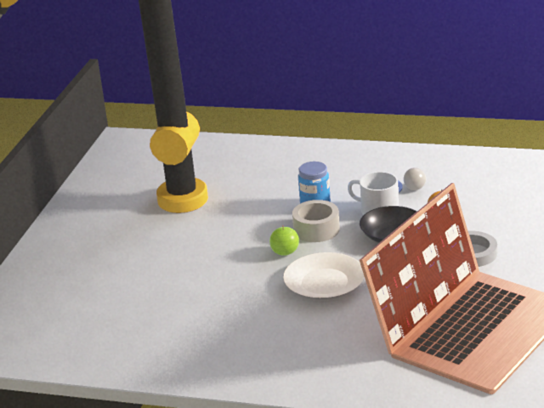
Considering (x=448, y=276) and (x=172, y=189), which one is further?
(x=172, y=189)

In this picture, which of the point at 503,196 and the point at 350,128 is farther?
the point at 350,128

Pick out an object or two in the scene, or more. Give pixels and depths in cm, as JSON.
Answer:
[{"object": "ball", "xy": [414, 178], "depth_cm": 317.3}]

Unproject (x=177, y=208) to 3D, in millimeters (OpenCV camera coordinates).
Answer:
(-219, 11, 3191)

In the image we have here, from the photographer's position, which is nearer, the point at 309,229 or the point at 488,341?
the point at 488,341

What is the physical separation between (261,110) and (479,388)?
10.429 feet

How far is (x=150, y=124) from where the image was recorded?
5.589 metres

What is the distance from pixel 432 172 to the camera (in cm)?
327.1

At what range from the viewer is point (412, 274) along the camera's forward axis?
106.43 inches

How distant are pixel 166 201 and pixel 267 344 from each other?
1.940 feet

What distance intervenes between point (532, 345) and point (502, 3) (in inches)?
107.42

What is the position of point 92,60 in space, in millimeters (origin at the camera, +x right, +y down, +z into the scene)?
(-459, -366, 3524)

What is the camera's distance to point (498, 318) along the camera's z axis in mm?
2726

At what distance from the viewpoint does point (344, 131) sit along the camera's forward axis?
5.405 m

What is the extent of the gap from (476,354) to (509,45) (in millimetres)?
2790

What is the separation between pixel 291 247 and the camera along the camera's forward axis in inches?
117.32

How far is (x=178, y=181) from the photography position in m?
3.182

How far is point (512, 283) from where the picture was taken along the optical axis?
111.28 inches
